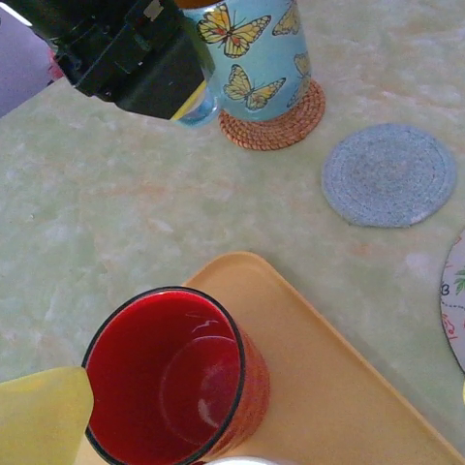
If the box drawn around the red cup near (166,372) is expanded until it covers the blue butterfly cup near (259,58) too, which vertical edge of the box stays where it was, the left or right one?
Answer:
Left.
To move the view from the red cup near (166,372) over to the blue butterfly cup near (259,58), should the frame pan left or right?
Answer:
Right.
